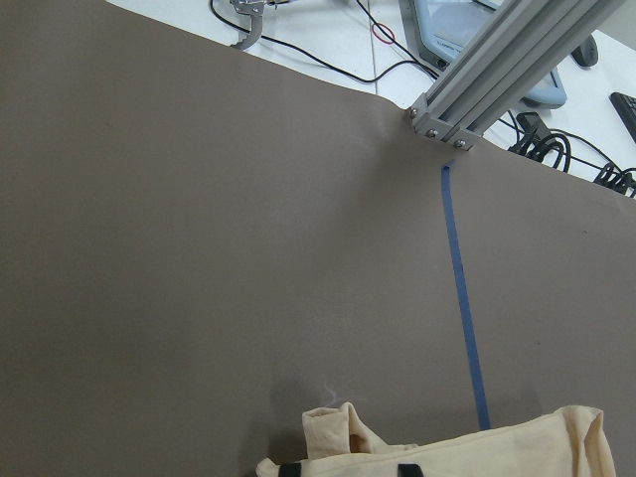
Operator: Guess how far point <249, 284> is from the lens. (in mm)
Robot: 291 mm
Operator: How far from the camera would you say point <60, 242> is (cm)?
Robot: 25.4 cm
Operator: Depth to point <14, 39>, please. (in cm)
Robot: 30.1 cm
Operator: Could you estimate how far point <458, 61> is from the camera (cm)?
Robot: 38.7 cm
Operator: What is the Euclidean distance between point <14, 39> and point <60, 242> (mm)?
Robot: 153 mm
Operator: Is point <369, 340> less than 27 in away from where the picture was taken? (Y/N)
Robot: Y
